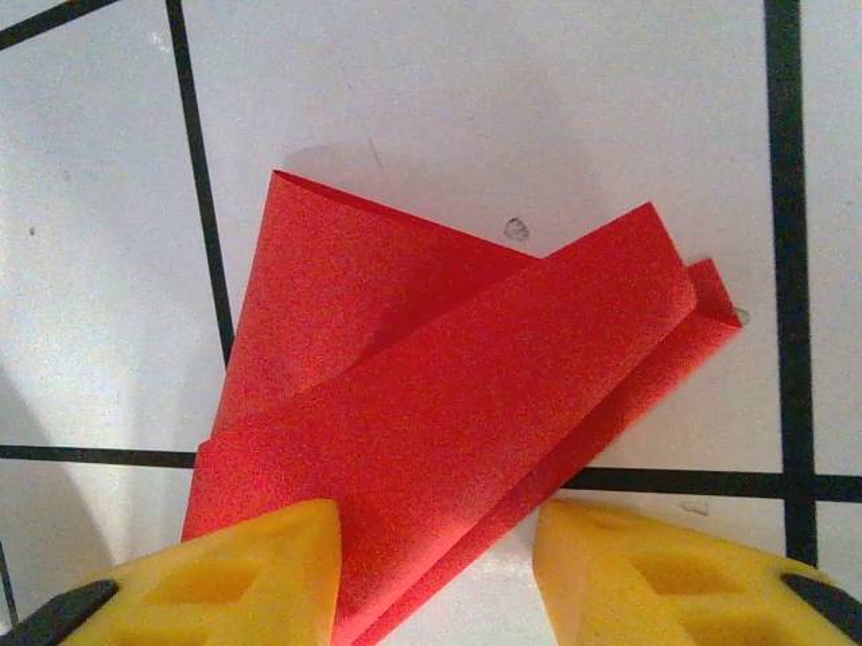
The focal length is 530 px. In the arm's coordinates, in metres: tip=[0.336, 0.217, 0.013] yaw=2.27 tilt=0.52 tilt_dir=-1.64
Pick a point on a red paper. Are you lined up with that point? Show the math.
Red paper: at (426, 373)
Going straight down, the gripper lands at: (442, 524)
Error right in the image: about 0.000 m
Error up in the image: about 0.028 m
Image right, in the arm's axes = (cos(yaw), sin(yaw)) = (cos(2.27), sin(2.27)) = (-0.644, 0.765)
Image up, in the arm's axes = (-sin(yaw), cos(yaw)) = (-0.765, -0.644)
Move = error right * image right + error up * image up = 0.000 * (-0.644, 0.765) + 0.028 * (-0.765, -0.644) = (-0.021, -0.018) m
Goal = tip + move = (0.336, 0.217) + (-0.021, -0.018) = (0.315, 0.199) m
Length of the move = sqrt((-0.021)^2 + (-0.018)^2) = 0.028 m
Lined up (within 0.02 m)? 0.028 >= 0.02, so no
